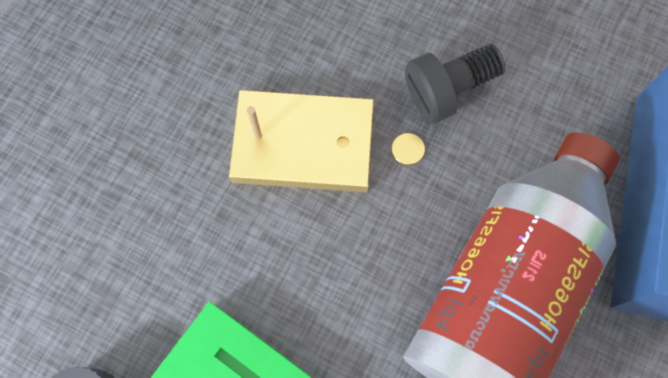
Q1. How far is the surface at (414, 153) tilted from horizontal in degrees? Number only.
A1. 0

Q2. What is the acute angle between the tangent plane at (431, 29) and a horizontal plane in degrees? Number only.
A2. 0

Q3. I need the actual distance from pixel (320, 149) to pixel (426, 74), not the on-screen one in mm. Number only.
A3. 71

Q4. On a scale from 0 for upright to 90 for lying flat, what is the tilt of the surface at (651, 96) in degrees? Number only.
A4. 0

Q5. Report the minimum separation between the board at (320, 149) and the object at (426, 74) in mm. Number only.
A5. 23

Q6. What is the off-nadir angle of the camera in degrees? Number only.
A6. 16

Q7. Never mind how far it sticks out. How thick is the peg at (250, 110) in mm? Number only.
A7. 4

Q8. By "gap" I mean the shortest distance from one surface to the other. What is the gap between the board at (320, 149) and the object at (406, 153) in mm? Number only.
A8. 12

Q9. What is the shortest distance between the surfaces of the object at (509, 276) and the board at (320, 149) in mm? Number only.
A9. 63

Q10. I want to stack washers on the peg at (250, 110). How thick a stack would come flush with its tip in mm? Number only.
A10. 38

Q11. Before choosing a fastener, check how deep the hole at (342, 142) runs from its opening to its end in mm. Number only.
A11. 4

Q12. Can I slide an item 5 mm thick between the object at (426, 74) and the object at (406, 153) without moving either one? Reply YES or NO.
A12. YES

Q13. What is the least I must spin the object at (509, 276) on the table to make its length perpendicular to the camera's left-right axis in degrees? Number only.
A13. 32

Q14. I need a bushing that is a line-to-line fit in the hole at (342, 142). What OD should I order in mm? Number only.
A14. 7

